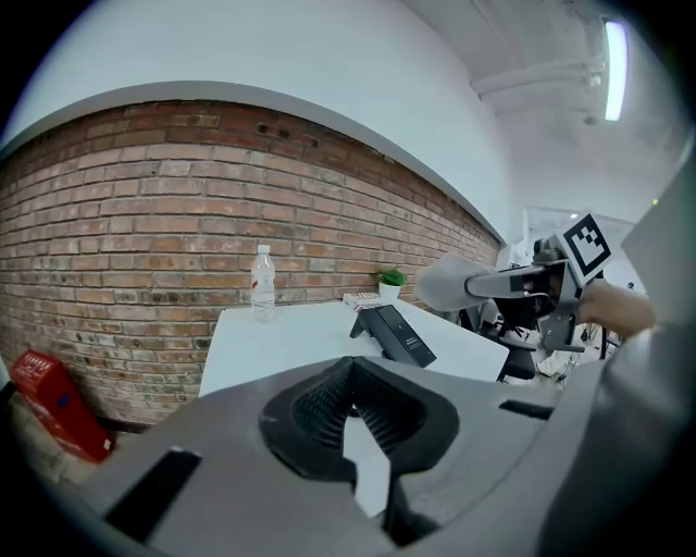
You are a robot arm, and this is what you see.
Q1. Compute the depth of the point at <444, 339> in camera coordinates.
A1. approx. 18.7 inches

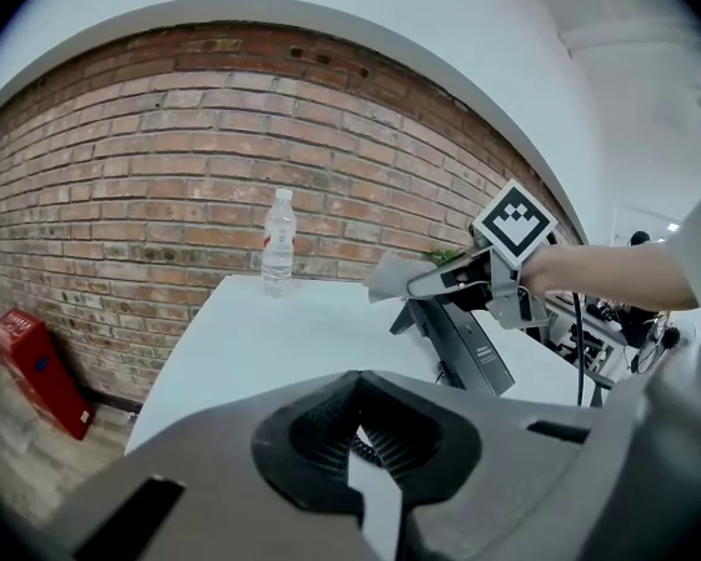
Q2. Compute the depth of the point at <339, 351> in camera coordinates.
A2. approx. 11.3 inches

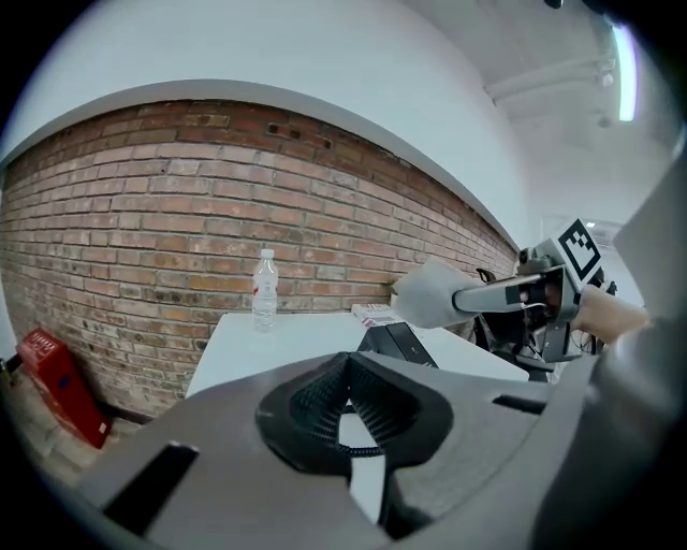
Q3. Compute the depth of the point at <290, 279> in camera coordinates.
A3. approx. 21.4 inches

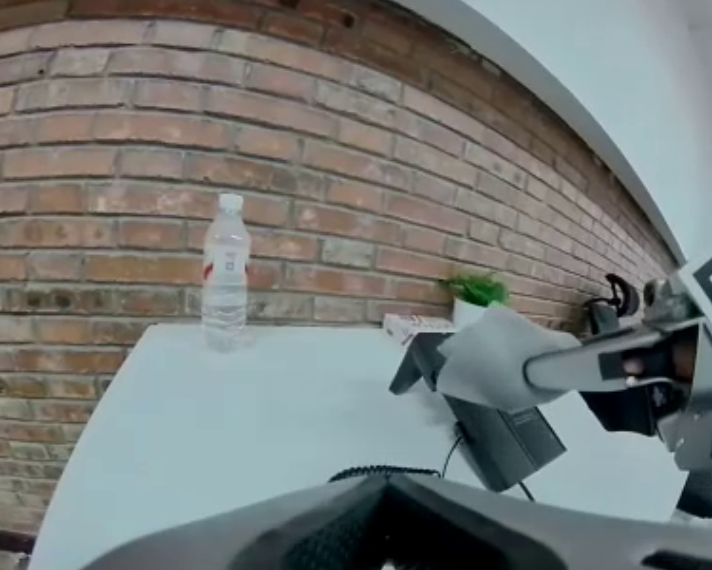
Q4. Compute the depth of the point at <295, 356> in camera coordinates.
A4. approx. 17.6 inches

